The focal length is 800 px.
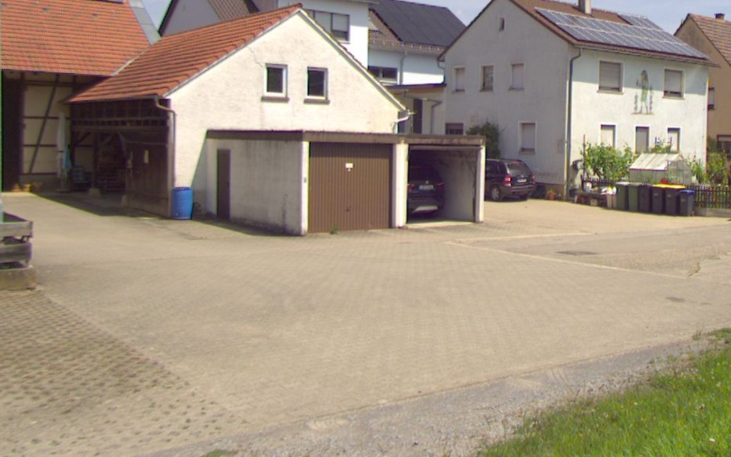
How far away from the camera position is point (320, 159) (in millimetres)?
20418

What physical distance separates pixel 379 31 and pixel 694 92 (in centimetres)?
1696

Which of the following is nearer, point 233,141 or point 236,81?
point 233,141

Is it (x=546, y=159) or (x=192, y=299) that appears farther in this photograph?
(x=546, y=159)

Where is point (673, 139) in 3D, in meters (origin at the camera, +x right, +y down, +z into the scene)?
(15.17, -4.18, 37.48)

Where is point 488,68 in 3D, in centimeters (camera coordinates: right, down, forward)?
(591, -737, 3761)

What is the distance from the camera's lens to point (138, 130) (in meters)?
26.8

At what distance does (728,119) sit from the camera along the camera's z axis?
43.8 metres

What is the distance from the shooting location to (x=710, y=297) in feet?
36.2

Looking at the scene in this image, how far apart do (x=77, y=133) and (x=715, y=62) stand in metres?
29.8

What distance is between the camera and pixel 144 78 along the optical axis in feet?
91.1

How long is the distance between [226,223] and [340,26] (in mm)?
20011

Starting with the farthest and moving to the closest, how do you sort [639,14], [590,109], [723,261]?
[639,14] → [590,109] → [723,261]

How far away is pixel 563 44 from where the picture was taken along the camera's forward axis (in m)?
33.1

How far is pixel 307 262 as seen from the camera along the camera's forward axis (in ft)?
49.9

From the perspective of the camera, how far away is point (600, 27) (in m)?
35.6

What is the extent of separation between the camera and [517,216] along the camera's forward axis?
86.4ft

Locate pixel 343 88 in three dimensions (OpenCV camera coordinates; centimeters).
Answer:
(-70, -457, 2726)

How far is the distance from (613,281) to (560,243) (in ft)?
21.2

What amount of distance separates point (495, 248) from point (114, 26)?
24542mm

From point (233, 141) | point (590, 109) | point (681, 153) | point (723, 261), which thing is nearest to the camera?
point (723, 261)

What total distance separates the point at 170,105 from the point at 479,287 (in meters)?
14.9
